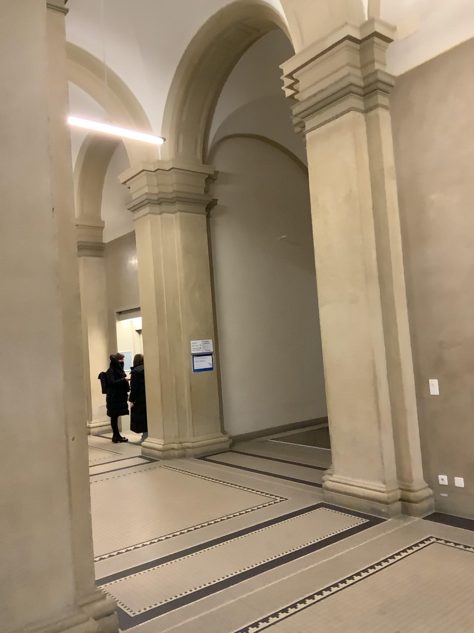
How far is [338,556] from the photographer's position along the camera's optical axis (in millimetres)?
3963

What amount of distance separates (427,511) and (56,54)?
4.64m

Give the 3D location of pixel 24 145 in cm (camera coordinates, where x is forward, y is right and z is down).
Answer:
(302, -122, -94)

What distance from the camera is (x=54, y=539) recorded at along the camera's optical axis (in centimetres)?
292

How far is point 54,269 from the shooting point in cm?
305

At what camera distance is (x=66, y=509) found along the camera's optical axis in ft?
9.84

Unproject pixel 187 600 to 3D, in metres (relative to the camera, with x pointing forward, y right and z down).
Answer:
(3.42, -0.31, 1.90)

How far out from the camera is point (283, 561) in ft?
12.9

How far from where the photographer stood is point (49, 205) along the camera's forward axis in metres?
3.14

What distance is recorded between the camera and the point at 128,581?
376 centimetres

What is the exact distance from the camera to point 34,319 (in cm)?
295

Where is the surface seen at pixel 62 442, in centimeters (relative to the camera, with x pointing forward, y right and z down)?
(298, -99, 75)

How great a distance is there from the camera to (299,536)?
4.38m

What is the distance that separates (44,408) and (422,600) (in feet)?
8.48
